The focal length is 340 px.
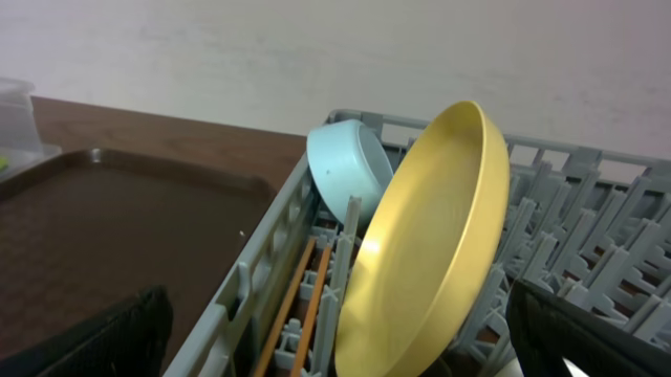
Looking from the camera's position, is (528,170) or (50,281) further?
(528,170)

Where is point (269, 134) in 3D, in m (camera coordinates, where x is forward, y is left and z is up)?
(0.619, 0.113, 0.095)

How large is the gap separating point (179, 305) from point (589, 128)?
638 mm

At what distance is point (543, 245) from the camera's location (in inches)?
10.78

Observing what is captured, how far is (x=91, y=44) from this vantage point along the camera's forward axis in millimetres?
605

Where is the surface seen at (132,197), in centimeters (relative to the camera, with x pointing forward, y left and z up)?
(41.4, 24.4, -1.3)

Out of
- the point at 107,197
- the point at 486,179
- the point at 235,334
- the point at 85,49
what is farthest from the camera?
the point at 85,49

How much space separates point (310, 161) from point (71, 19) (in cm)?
57.7

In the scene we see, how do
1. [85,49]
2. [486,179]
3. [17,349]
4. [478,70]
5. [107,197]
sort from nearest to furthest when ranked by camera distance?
[486,179], [17,349], [107,197], [478,70], [85,49]

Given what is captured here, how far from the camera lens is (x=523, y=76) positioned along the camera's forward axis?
1.731ft

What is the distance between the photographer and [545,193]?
0.452m

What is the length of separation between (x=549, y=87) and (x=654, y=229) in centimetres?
29.9

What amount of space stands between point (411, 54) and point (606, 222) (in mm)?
350

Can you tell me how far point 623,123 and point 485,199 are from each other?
57.5cm

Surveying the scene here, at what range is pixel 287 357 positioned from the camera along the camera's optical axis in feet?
0.800

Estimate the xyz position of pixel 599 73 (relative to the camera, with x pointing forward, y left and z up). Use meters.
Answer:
(0.509, -0.403, 0.171)

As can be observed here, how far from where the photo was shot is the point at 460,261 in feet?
0.431

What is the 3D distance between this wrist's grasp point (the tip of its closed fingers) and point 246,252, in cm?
12.8

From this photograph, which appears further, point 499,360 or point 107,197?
point 107,197

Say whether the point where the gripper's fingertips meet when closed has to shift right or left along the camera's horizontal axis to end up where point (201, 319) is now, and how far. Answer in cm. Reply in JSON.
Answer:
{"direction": "left", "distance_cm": 6.5}

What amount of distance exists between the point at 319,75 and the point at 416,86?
163 millimetres

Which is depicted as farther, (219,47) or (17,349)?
(219,47)

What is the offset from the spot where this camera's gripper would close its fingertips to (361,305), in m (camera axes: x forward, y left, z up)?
(0.179, -0.023, -0.061)

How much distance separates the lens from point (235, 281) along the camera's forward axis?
201 millimetres

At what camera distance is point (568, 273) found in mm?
358

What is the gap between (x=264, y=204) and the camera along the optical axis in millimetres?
427

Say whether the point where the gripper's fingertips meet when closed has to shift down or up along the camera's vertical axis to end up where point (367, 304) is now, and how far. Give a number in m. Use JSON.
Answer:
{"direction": "down", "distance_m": 0.059}
